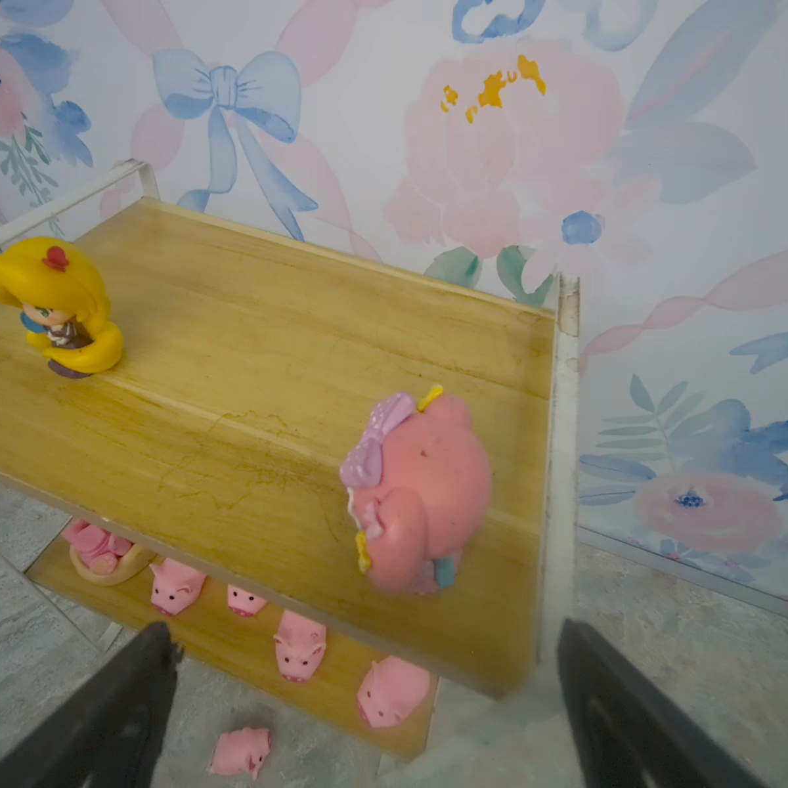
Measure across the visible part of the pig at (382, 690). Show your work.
Physical size ≈ 3.4 cm
Edges: (363, 681), (416, 707)
Size in pixels = sqrt((416 - 363)^2 + (707 - 681)^2) = 59 px
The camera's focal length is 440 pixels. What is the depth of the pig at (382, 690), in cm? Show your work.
Depth = focal length * physical size / size in pixels = 440 * 3.4 / 59 = 25.4 cm
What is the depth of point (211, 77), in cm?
37.9
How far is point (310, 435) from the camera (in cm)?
19.0
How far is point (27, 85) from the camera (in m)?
0.437
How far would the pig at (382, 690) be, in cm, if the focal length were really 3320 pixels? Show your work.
Depth = focal length * physical size / size in pixels = 3320 * 3.4 / 59 = 191.3 cm
